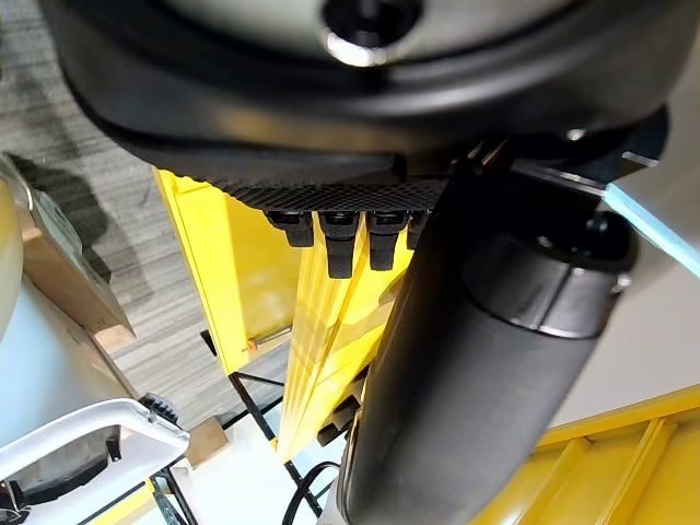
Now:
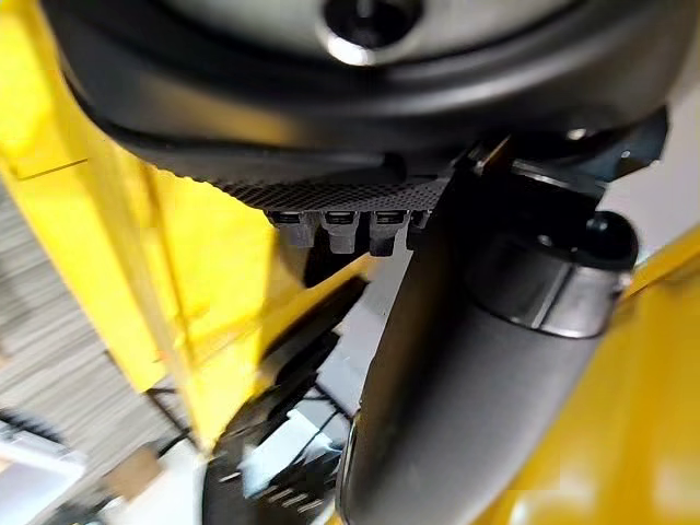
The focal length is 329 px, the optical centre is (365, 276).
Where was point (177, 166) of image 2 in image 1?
on the gripper
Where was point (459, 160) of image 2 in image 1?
on the gripper
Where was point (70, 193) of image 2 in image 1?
[211, 200]
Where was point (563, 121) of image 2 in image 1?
on the gripper
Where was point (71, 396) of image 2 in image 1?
[167, 367]
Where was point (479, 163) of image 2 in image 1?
on the gripper
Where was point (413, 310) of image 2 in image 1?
on the gripper
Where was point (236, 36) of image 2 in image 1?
on the gripper
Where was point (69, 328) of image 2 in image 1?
[177, 310]
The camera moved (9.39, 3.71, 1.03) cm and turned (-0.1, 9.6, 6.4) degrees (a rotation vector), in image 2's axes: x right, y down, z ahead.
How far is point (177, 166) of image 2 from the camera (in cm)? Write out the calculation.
Match in image 1: it moves with the camera, so can't triangulate
Depth: about 6.0 cm
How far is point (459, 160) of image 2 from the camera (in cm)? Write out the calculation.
Match in image 1: it moves with the camera, so can't triangulate
Depth: about 5.6 cm
